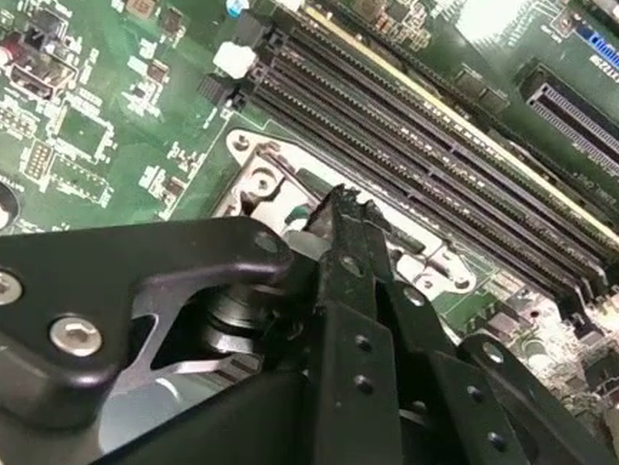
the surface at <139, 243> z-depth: 0.091 m.
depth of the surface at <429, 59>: 0.163 m.
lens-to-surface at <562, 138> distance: 0.171 m.
